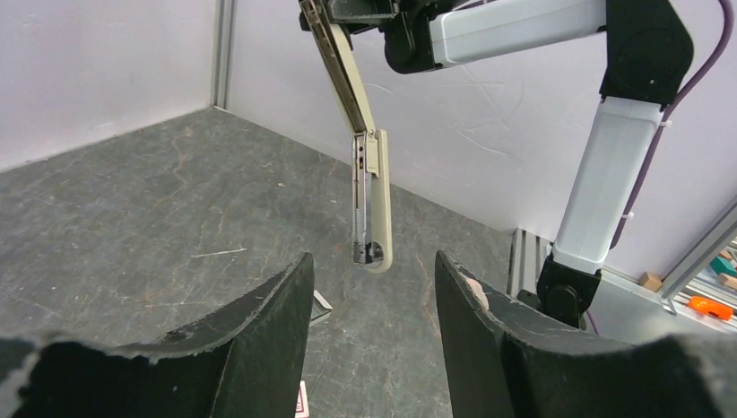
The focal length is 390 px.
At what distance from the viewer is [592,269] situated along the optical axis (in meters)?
0.437

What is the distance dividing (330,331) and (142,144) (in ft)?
1.563

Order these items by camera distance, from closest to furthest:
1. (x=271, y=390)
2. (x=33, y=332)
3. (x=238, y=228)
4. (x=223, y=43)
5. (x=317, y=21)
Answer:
(x=271, y=390) < (x=317, y=21) < (x=33, y=332) < (x=238, y=228) < (x=223, y=43)

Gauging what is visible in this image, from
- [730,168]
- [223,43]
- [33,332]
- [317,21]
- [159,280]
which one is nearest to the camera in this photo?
[317,21]

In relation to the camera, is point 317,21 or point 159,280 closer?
point 317,21

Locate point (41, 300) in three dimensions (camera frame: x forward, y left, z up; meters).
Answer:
(0.398, 0.332, -0.093)

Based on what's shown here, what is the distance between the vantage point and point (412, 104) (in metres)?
0.757

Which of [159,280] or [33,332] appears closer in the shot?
[33,332]

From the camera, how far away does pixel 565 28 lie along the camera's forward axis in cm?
38.0

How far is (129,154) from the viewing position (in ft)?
2.098

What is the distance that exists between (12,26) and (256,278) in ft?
1.466

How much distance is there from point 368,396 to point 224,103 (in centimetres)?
74.6

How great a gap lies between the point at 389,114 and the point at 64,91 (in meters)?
0.536

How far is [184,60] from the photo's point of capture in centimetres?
78.0

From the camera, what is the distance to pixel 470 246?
0.694 metres

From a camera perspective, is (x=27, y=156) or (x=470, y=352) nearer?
(x=470, y=352)

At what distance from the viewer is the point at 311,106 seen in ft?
2.757

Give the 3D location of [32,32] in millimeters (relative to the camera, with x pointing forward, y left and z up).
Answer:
(527, 447, 235)

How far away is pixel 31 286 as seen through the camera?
407 millimetres

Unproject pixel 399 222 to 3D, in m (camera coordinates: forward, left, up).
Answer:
(0.695, -0.056, -0.023)

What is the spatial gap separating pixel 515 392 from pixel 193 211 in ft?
1.898

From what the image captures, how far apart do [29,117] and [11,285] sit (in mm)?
290

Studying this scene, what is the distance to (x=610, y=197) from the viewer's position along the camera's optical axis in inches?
16.03
